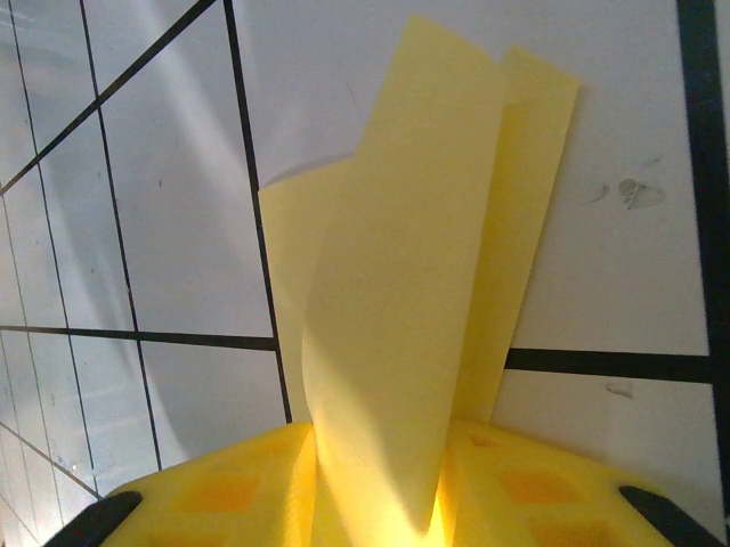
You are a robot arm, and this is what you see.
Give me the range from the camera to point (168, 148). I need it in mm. 154 millimeters
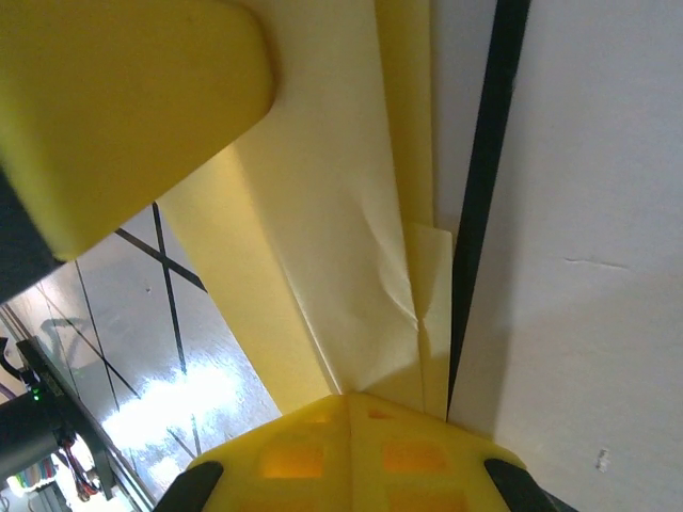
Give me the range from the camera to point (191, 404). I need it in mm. 167 millimeters
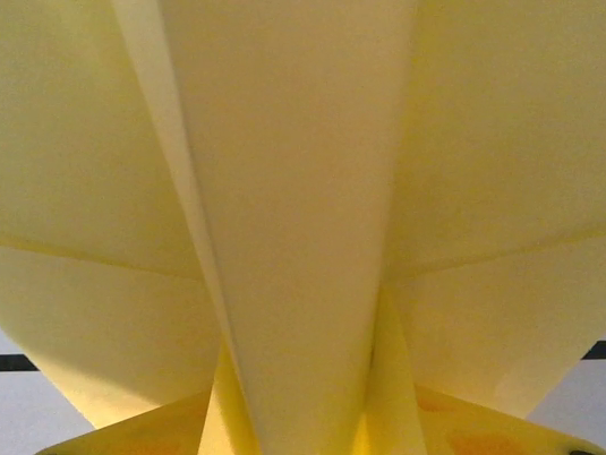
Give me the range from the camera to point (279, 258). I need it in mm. 80 millimeters
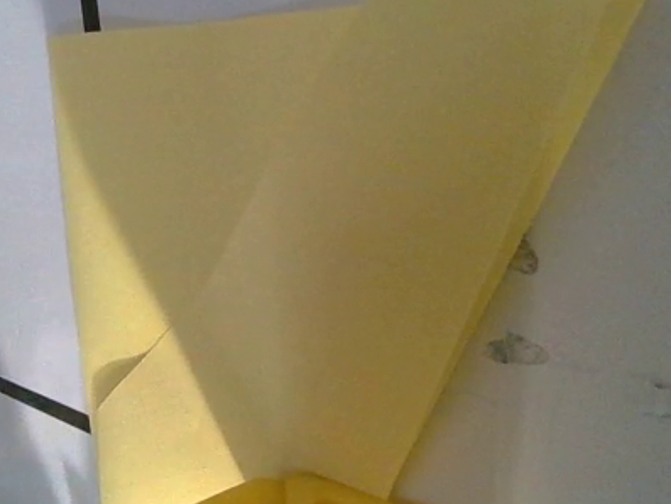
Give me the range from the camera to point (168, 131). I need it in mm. 89 millimeters
